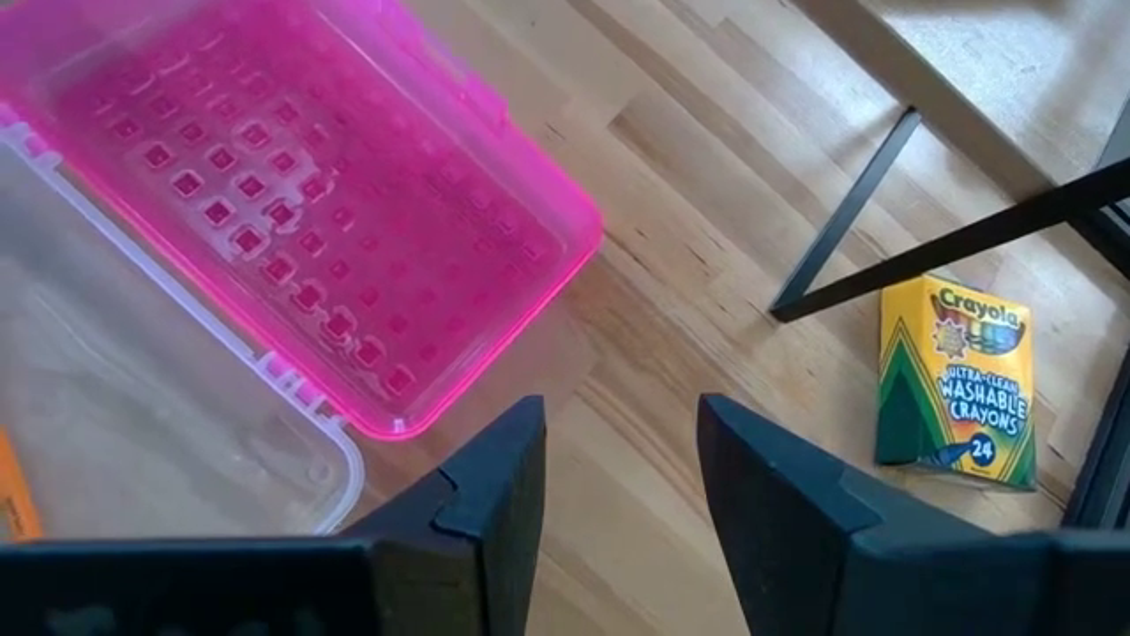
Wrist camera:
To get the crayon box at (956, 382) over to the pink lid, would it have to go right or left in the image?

Left.

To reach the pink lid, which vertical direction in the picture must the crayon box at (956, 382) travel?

Up.

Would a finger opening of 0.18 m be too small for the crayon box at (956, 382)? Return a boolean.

False

